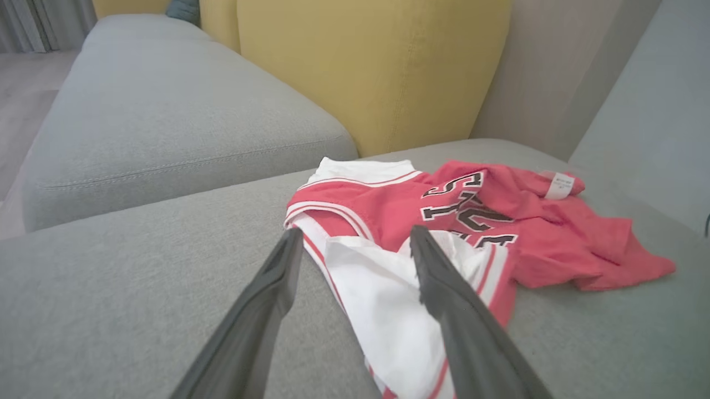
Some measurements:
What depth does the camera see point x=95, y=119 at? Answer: I'd estimate 432 mm.
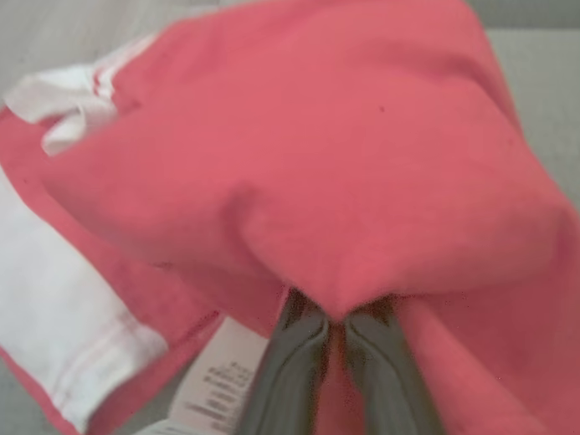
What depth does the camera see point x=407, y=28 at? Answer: I'd estimate 129 mm.
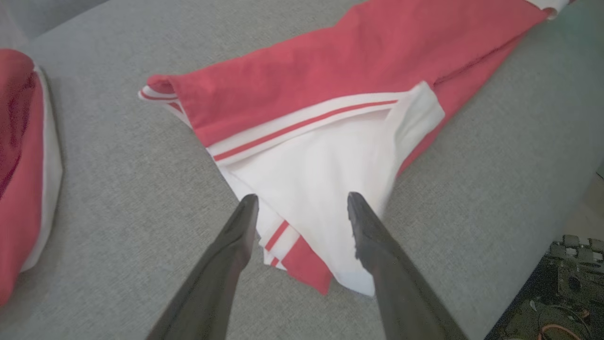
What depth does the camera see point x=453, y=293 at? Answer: I'd estimate 156 mm.
